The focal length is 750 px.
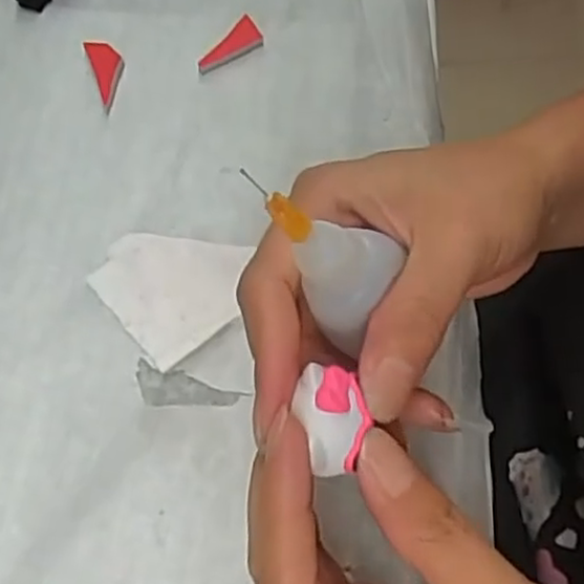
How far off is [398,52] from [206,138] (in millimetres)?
98

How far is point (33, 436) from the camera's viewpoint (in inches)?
11.11

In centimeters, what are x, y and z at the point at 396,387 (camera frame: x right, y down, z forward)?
(2.6, 2.3, 19.1)

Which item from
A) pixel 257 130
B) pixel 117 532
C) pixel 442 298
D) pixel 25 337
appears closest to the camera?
pixel 442 298

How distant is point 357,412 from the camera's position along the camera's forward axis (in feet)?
0.609

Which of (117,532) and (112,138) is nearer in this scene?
(117,532)

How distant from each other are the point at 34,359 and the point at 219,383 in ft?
0.244

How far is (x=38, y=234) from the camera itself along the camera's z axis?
12.22 inches

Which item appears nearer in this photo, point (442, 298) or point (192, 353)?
point (442, 298)

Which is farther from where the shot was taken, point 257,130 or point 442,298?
point 257,130

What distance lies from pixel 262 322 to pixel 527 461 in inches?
7.82

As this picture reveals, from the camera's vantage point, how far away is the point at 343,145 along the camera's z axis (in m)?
0.327

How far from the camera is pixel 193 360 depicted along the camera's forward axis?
0.287 meters

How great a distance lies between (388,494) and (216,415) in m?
0.108

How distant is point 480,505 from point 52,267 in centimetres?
18.5

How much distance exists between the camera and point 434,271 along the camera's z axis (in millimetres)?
197

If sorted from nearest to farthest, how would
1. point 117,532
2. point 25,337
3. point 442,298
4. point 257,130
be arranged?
point 442,298 < point 117,532 < point 25,337 < point 257,130

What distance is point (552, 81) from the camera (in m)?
1.199

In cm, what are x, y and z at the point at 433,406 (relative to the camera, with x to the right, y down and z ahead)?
(3.8, 3.0, 20.8)

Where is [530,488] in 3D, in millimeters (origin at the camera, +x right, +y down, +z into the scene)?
(102, 84, 339)

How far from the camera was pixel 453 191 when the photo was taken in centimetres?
20.9

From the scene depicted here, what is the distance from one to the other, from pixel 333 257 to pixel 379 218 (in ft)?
0.107

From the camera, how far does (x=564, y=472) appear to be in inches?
12.68
